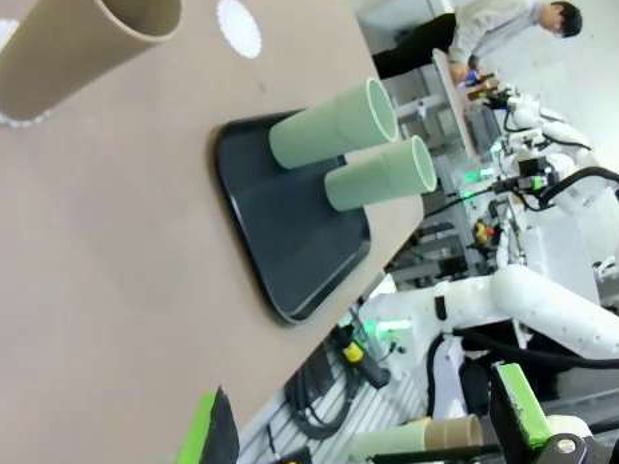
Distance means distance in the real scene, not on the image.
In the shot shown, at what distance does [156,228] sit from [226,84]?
0.241 m

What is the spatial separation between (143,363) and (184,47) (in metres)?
0.367

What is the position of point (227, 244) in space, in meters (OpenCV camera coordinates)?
(-0.091, 0.015, 0.536)

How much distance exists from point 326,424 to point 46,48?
2.543 feet

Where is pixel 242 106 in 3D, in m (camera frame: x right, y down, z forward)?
(-0.090, -0.165, 0.624)

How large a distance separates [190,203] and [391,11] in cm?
392.1

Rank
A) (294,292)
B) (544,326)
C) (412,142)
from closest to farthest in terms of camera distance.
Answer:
(294,292) < (412,142) < (544,326)

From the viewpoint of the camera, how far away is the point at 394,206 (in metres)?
1.026

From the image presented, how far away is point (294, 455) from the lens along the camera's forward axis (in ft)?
2.424

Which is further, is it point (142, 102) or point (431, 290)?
point (431, 290)

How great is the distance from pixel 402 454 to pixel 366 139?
55.2cm

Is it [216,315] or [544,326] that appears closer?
[216,315]

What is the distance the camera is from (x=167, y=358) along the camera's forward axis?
1.389 ft

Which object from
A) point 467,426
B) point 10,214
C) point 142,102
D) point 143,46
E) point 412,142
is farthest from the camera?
point 467,426

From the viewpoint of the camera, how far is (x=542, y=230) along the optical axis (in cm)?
247.7

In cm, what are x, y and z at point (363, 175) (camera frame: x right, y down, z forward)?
(8.1, -8.5, 72.2)

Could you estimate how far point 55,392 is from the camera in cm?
31.8

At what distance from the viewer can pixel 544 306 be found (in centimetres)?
90.4

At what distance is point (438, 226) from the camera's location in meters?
2.645

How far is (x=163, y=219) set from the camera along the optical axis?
0.462 metres

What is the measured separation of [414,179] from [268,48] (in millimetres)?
305

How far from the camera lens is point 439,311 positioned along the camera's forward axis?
3.444 ft

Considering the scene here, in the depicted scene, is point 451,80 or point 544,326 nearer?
point 544,326
